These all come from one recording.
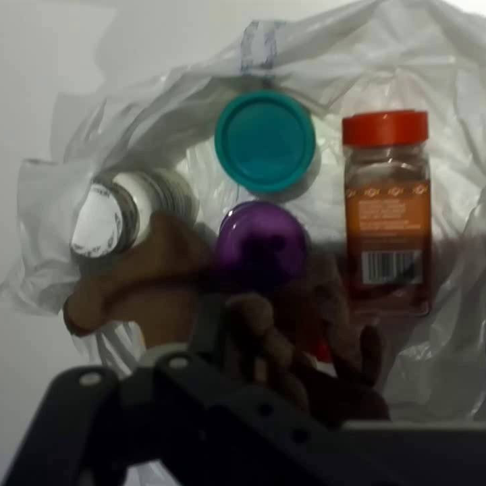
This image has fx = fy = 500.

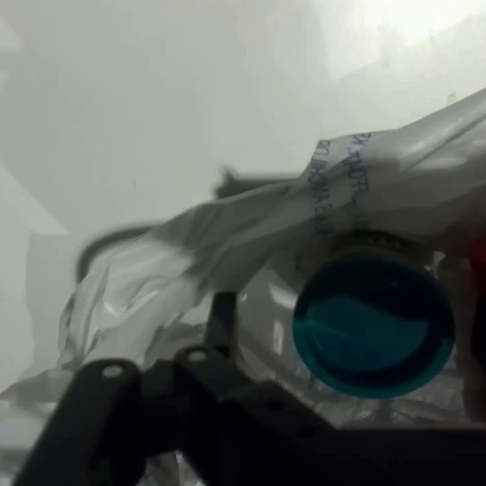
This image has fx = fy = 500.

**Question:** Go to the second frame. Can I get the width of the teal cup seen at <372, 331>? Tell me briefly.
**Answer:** To fit around the teal cup seen at <372, 331>, the fingers should spread 5.1 cm.

